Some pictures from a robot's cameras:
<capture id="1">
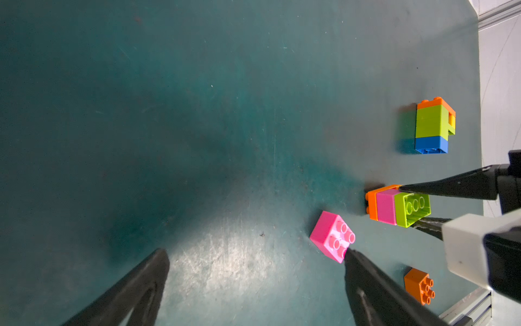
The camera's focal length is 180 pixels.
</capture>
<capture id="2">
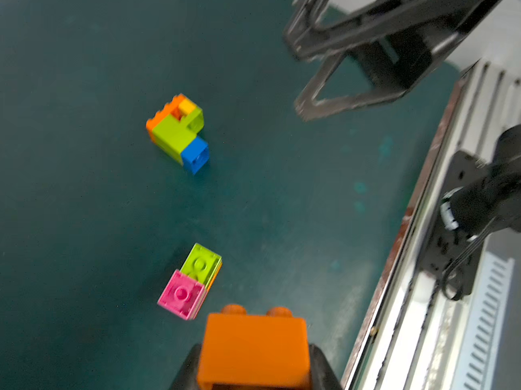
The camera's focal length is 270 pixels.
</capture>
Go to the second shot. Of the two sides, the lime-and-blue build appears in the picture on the left.
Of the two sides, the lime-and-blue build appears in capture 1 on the right.
